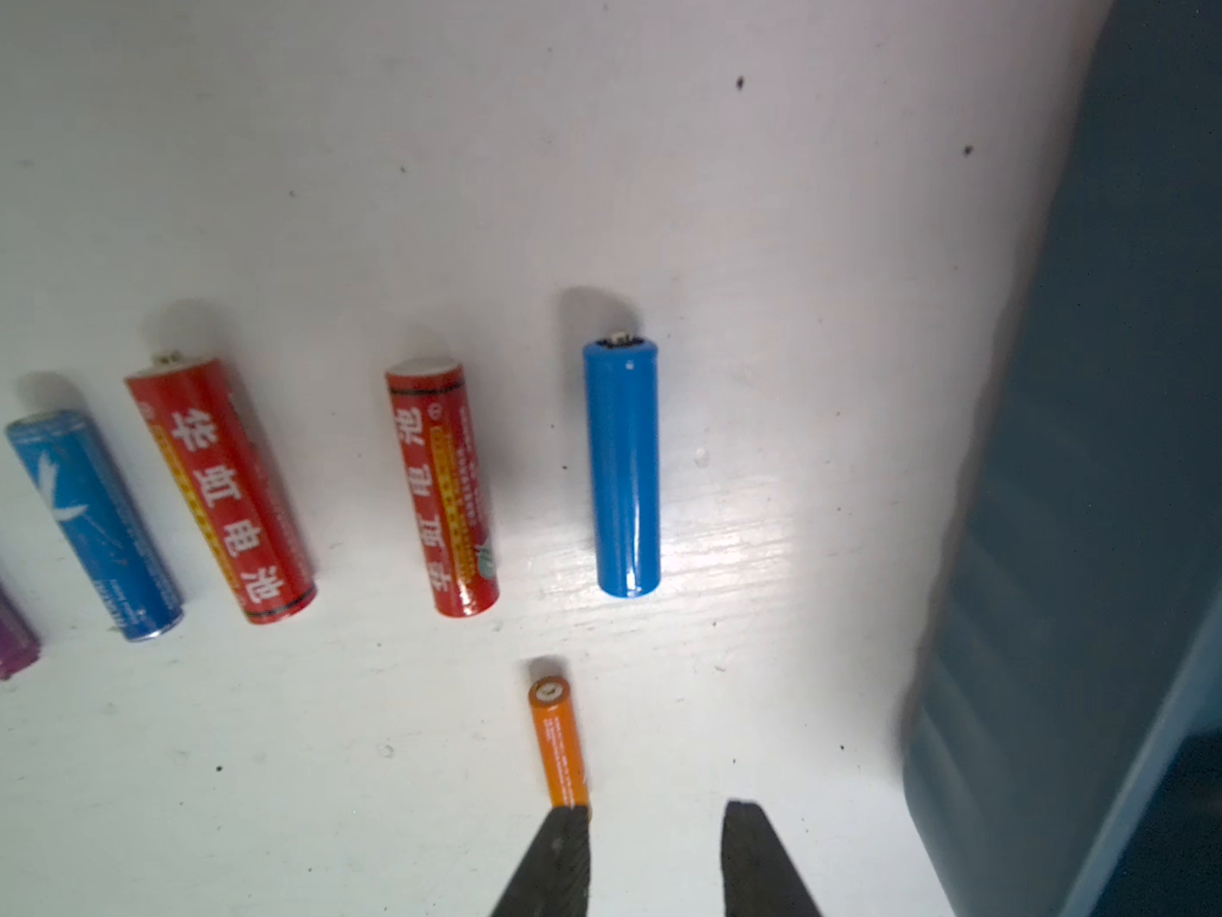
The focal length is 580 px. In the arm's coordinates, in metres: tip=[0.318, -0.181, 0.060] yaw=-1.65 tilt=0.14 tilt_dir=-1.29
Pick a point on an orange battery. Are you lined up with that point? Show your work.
Orange battery: pixel (558, 745)
Where the gripper would land: (637, 636)
Gap right in the image ≈ -0.019 m
Gap up in the image ≈ -0.022 m
Image right, in the arm's axes = (cos(yaw), sin(yaw)) = (cos(-1.65), sin(-1.65)) = (-0.079, -0.997)
Image up, in the arm's axes = (-sin(yaw), cos(yaw)) = (0.997, -0.079)
Move = gap right × image right + gap up × image up = -0.019 × (-0.079, -0.997) + (-0.022) × (0.997, -0.079) = (-0.020, 0.021) m
Goal = tip + move = (0.318, -0.181) + (-0.020, 0.021) = (0.298, -0.160) m
Distance to move = √((-0.020)² + 0.021²) = 0.029 m
Lined up (within 0.02 m)? 0.029 ≥ 0.02, so no
